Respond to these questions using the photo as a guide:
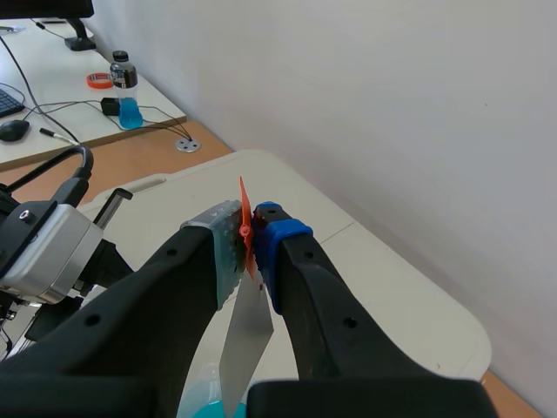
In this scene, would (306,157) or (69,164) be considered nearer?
(306,157)

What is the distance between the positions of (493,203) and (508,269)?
0.396 ft

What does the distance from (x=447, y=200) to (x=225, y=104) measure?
0.67 meters

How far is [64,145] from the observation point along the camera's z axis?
93.8cm

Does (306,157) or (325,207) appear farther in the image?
(306,157)

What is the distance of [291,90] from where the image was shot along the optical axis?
0.78m

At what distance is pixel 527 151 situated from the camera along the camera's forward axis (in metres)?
0.48

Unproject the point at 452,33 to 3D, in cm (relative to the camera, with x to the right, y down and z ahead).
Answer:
(24.9, -25.6, 49.6)

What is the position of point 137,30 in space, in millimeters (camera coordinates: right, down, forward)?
(-532, -639, 1220)

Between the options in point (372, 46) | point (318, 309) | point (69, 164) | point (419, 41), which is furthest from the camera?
point (69, 164)

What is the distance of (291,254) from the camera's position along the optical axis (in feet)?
0.30

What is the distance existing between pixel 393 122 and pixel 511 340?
455mm

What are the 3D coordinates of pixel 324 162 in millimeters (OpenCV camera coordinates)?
(94, -104, 795)

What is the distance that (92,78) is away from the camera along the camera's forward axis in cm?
121.5

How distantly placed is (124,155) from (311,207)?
2.088 ft

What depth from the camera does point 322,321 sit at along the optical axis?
66mm

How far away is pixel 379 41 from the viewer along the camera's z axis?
1.910 feet

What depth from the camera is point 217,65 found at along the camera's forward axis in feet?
3.12

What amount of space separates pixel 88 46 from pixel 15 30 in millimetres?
326

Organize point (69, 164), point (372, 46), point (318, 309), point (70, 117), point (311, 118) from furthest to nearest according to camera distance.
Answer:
point (70, 117) > point (69, 164) > point (311, 118) > point (372, 46) > point (318, 309)

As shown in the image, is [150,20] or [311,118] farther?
[150,20]

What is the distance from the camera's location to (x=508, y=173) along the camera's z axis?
1.686 feet

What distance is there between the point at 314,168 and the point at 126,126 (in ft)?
2.03
